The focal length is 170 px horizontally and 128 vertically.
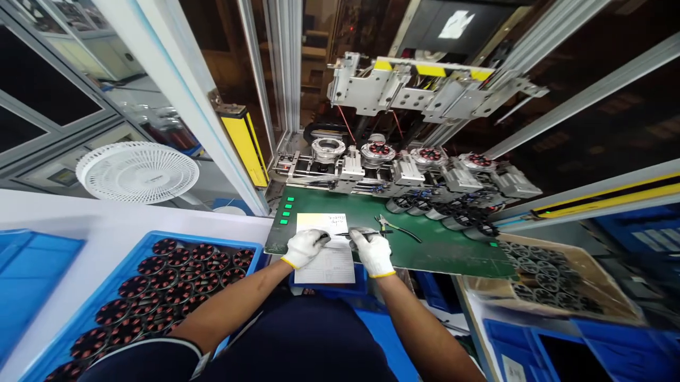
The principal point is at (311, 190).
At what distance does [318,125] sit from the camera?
949 mm

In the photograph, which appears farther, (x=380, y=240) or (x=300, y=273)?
(x=300, y=273)

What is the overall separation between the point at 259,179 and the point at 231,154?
0.371 ft

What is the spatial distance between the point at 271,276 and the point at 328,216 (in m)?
0.266

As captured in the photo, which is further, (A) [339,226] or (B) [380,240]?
(A) [339,226]

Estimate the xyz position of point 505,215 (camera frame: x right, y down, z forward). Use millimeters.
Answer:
(771, 133, 660)

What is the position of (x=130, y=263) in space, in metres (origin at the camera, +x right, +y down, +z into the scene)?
(-0.519, 0.279, 0.475)

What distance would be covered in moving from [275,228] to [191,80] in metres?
0.451

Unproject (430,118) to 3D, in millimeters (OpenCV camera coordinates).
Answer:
(411, -330, 575)

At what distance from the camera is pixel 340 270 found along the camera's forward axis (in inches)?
17.39

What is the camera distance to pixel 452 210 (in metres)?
0.529

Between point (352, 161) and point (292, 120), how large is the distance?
74.7 cm

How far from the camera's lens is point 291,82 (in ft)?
2.658

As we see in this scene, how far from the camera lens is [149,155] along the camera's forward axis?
47.3cm

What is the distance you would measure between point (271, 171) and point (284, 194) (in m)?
0.147

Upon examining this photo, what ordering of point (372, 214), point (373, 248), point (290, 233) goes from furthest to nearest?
1. point (372, 214)
2. point (290, 233)
3. point (373, 248)

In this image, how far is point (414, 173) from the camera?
43.6cm

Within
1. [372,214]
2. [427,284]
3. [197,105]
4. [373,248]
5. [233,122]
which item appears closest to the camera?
[197,105]

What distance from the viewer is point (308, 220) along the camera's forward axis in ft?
1.733

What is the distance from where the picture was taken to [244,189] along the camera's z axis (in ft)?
1.625

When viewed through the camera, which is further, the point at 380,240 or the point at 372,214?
the point at 372,214

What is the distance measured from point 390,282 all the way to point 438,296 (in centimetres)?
83.9

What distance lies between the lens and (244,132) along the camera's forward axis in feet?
0.914
